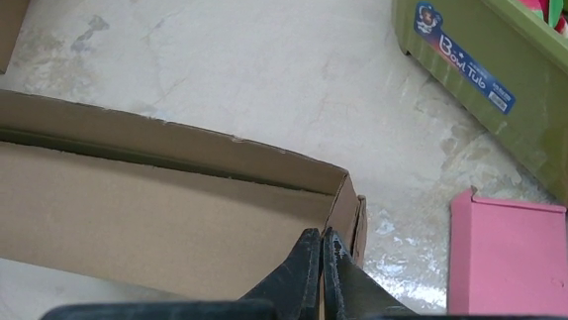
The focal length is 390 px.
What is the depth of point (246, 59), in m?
0.448
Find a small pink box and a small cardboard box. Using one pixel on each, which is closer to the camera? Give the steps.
Small pink box: pixel (509, 268), depth ≈ 32.0 cm
Small cardboard box: pixel (190, 212), depth ≈ 20.9 cm
Comparison: 20.9 < 32.0
Closer to the camera: small cardboard box
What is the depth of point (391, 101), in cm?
41.3
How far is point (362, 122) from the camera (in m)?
0.407
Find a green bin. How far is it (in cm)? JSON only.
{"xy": [561, 115], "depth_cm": 26.5}
